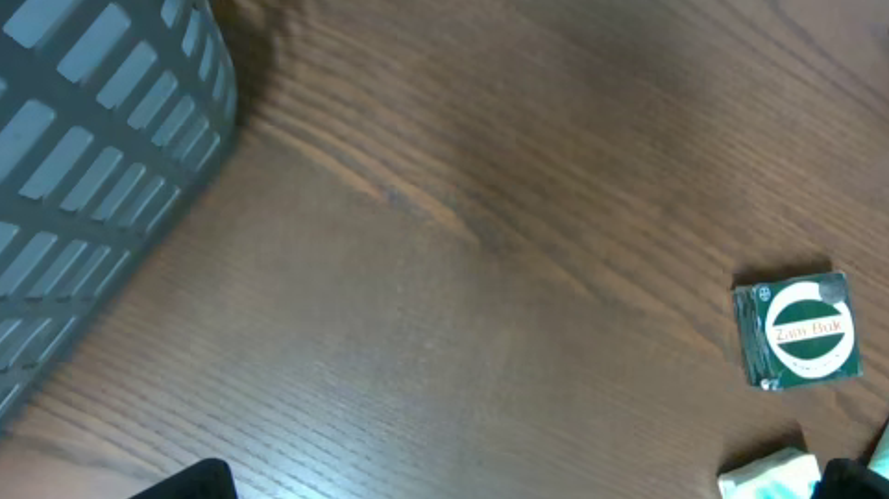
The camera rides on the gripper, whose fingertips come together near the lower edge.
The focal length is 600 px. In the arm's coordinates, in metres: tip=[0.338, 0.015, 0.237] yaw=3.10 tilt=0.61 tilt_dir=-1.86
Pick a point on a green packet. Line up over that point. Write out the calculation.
Green packet: pixel (797, 326)
Where the gripper would land: (438, 400)
Error right in the picture ≈ 0.202 m
Error up in the picture ≈ 0.044 m
Picture right, in the arm's axes = (cos(yaw), sin(yaw)) = (cos(3.10), sin(3.10)) = (-0.999, 0.042)
Picture up, in the arm's axes = (-sin(yaw), cos(yaw)) = (-0.042, -0.999)
Move = error right × picture right + error up × picture up = 0.202 × (-0.999, 0.042) + 0.044 × (-0.042, -0.999) = (-0.204, -0.035) m
Goal = tip + move = (0.338, 0.015) + (-0.204, -0.035) = (0.134, -0.020) m
Distance to move = √((-0.204)² + (-0.035)²) = 0.207 m
Lined up already (within 0.02 m)? 0.207 ≥ 0.02, so no
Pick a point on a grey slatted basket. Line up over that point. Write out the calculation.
Grey slatted basket: pixel (82, 76)
Where the gripper would land: (438, 400)
Error right in the picture ≈ -0.120 m
Error up in the picture ≈ 0.106 m
Picture right, in the arm's axes = (cos(yaw), sin(yaw)) = (cos(3.10), sin(3.10)) = (-0.999, 0.042)
Picture up, in the arm's axes = (-sin(yaw), cos(yaw)) = (-0.042, -0.999)
Move = error right × picture right + error up × picture up = -0.120 × (-0.999, 0.042) + 0.106 × (-0.042, -0.999) = (0.115, -0.111) m
Goal = tip + move = (0.338, 0.015) + (0.115, -0.111) = (0.453, -0.096) m
Distance to move = √(0.115² + (-0.111)²) = 0.160 m
Lined up already (within 0.02 m)? 0.160 ≥ 0.02, so no
